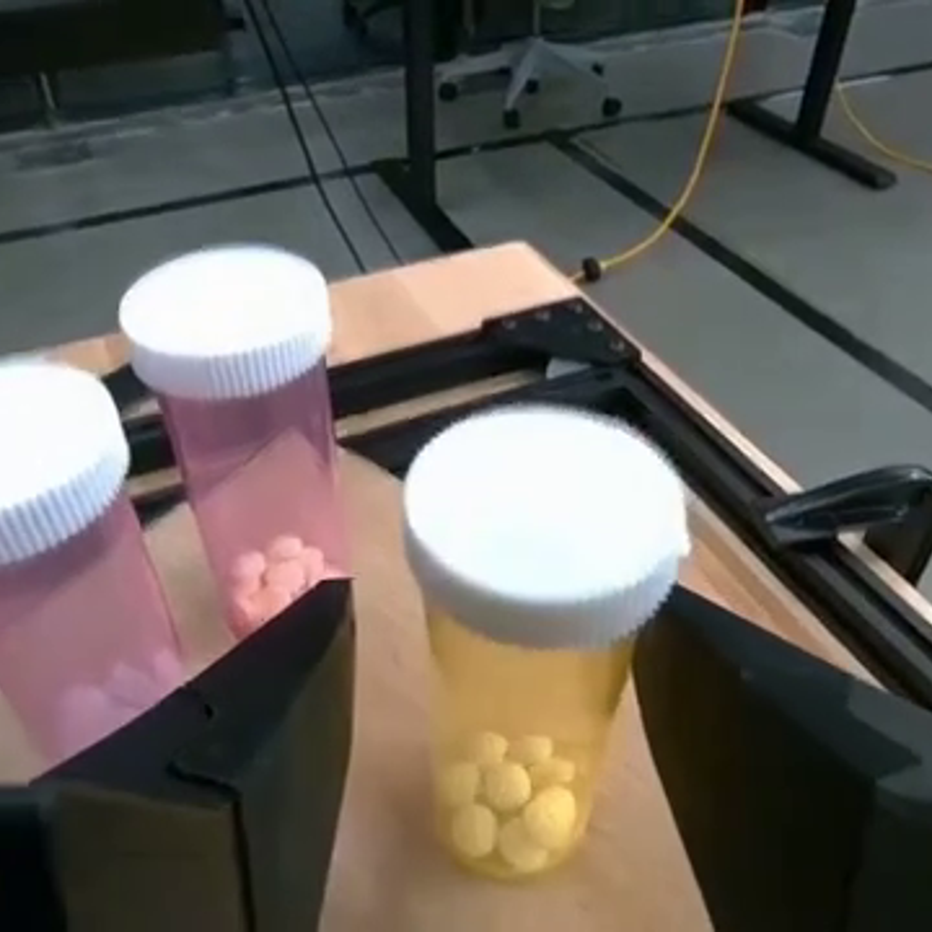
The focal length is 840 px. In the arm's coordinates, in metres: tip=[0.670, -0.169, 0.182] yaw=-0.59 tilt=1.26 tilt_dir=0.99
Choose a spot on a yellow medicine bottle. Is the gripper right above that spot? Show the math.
Yellow medicine bottle: pixel (544, 493)
Spot straight below the gripper: (507, 608)
Gap right in the picture ≈ 0.002 m
Gap up in the picture ≈ -0.013 m, after correcting for the viewing angle (in raw pixels, the point is above the landing spot)
Picture right, in the arm's axes = (cos(yaw), sin(yaw)) = (cos(-0.59), sin(-0.59)) = (0.831, -0.556)
Picture up, in the arm's axes = (-sin(yaw), cos(yaw)) = (0.556, 0.831)
Move = gap right × picture right + gap up × picture up = 0.002 × (0.831, -0.556) + (-0.013) × (0.556, 0.831) = (-0.006, -0.012) m
New position = tip + move = (0.670, -0.169) + (-0.006, -0.012) = (0.664, -0.181) m
Length of the move = √((-0.006)² + (-0.012)²) = 0.013 m
Lined up (within 0.02 m)? 0.013 < 0.02, so yes
